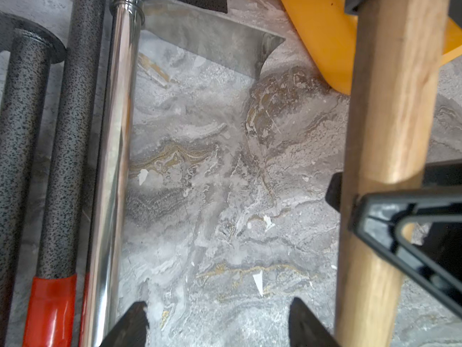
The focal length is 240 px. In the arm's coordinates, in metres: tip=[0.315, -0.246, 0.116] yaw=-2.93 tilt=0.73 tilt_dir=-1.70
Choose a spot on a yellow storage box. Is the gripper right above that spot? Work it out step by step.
Yellow storage box: at (316, 13)
Where the gripper would land: (181, 270)
Error right in the picture: about 0.111 m
Error up in the picture: about 0.209 m
Picture right, in the arm's axes = (cos(yaw), sin(yaw)) = (cos(-2.93), sin(-2.93)) = (-0.978, -0.210)
Picture up, in the arm's axes = (-sin(yaw), cos(yaw)) = (0.210, -0.978)
Move = error right * picture right + error up * picture up = 0.111 * (-0.978, -0.210) + 0.209 * (0.210, -0.978) = (-0.065, -0.228) m
Goal = tip + move = (0.315, -0.246) + (-0.065, -0.228) = (0.250, -0.474) m
Distance to move = sqrt((-0.065)^2 + (-0.228)^2) = 0.237 m
Lined up (within 0.02 m)? 0.237 >= 0.02, so no
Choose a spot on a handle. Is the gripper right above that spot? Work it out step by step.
Handle: at (386, 105)
Where the gripper would land: (181, 270)
Error right in the picture: about 0.049 m
Error up in the picture: about 0.068 m
Picture right, in the arm's axes = (cos(yaw), sin(yaw)) = (cos(-2.93), sin(-2.93)) = (-0.978, -0.210)
Picture up, in the arm's axes = (-sin(yaw), cos(yaw)) = (0.210, -0.978)
Move = error right * picture right + error up * picture up = 0.049 * (-0.978, -0.210) + 0.068 * (0.210, -0.978) = (-0.034, -0.077) m
Goal = tip + move = (0.315, -0.246) + (-0.034, -0.077) = (0.281, -0.323) m
Distance to move = sqrt((-0.034)^2 + (-0.077)^2) = 0.084 m
Lined up (within 0.02 m)? 0.084 >= 0.02, so no
